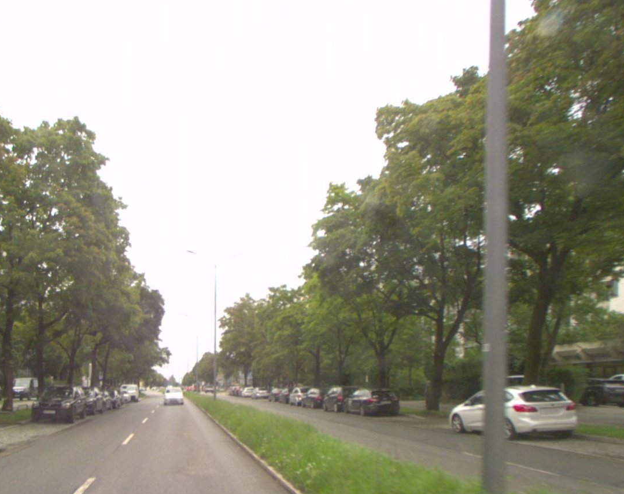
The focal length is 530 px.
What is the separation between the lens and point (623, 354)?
4039cm

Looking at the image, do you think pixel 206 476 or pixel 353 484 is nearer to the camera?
pixel 353 484

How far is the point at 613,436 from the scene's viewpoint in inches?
645

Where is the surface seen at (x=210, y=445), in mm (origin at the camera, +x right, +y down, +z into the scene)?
(-2537, 5031, 12994)

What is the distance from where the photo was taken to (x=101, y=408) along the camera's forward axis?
2784 centimetres

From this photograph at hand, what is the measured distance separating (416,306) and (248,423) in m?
15.7

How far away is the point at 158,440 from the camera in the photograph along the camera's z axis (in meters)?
14.5

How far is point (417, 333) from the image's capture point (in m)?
49.2

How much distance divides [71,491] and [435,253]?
27.0 meters

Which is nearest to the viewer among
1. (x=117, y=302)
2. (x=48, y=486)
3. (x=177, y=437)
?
(x=48, y=486)

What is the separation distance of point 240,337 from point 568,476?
7018cm

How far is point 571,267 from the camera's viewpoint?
28.0 m

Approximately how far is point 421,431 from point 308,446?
11.3 meters

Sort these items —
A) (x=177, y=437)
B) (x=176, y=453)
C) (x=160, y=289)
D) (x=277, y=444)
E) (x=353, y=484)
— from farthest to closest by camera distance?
(x=160, y=289)
(x=177, y=437)
(x=176, y=453)
(x=277, y=444)
(x=353, y=484)

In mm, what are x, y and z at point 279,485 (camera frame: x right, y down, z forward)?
(-405, 3460, 7480)

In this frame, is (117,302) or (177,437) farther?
(117,302)

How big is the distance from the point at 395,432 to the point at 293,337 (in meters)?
28.3

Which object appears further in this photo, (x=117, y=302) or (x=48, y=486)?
(x=117, y=302)

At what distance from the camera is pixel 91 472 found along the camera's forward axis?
8896 millimetres

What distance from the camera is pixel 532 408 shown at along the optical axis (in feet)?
53.4

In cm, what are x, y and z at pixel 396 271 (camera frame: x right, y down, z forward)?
(408, 140, 3000)

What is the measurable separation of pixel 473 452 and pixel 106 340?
44.4 metres

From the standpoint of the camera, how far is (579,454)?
14.0m
